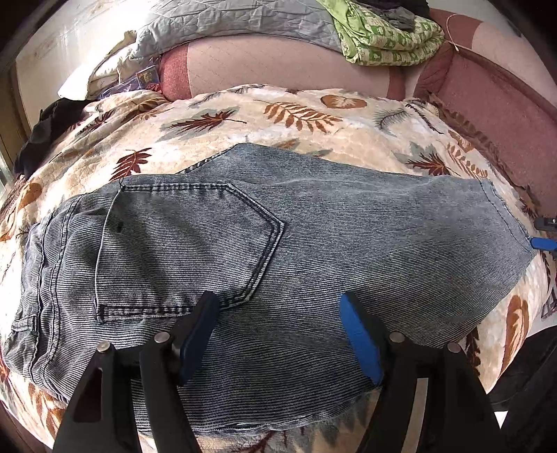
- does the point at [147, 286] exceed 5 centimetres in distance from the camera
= Yes
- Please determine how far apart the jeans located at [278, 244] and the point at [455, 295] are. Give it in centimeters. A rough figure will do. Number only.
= 15
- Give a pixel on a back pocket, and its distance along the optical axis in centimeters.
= [195, 244], 14 centimetres
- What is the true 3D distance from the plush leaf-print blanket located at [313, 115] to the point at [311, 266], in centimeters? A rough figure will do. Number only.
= 29
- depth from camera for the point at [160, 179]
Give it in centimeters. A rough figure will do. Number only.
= 16
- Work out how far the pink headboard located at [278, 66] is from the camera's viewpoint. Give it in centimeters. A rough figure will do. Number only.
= 45
